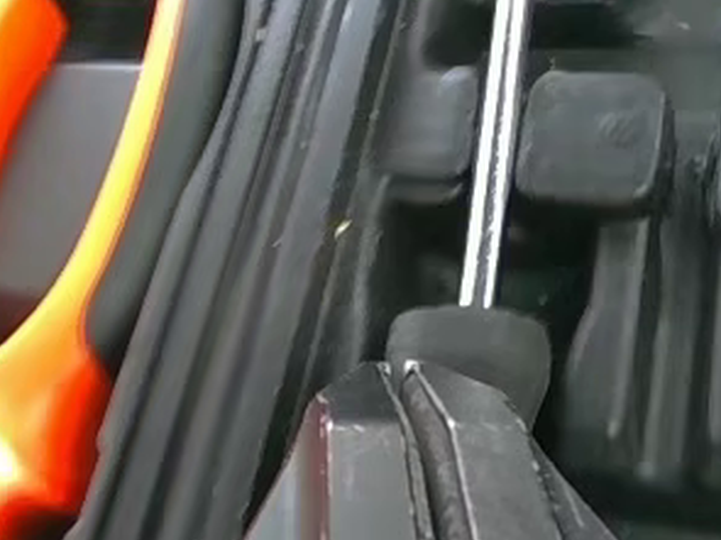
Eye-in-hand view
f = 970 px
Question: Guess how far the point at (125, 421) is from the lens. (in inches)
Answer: It's roughly 4.3 in from the lens.

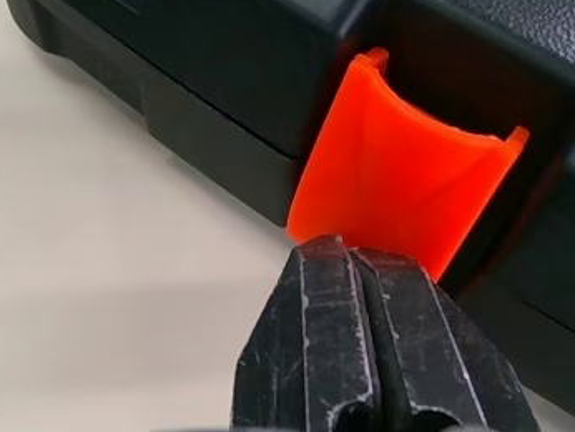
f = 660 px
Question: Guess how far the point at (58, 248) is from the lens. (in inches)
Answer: It's roughly 5.2 in from the lens.

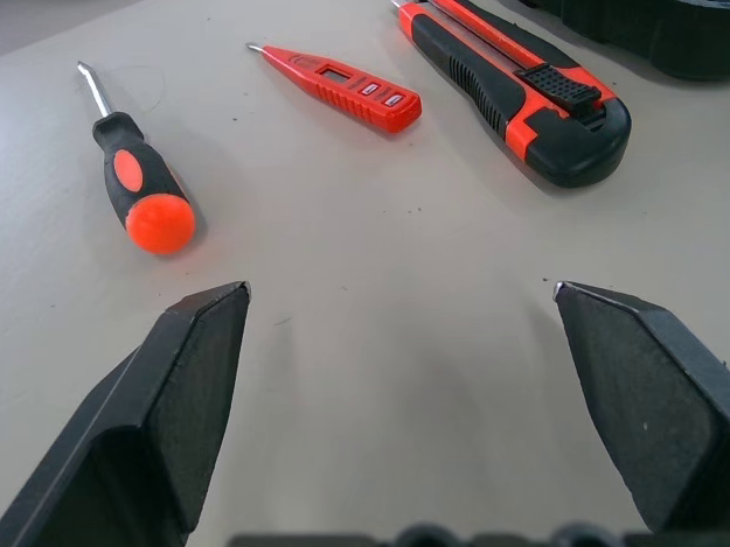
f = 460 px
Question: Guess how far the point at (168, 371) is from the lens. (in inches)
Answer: It's roughly 2.5 in from the lens.

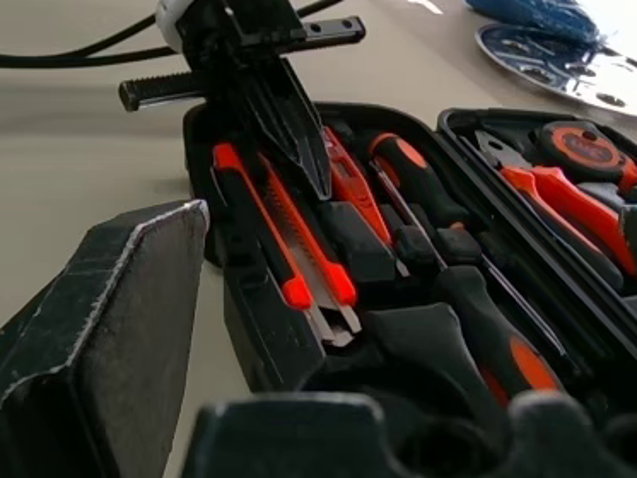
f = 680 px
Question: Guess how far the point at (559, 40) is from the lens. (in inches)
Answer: It's roughly 26.0 in from the lens.

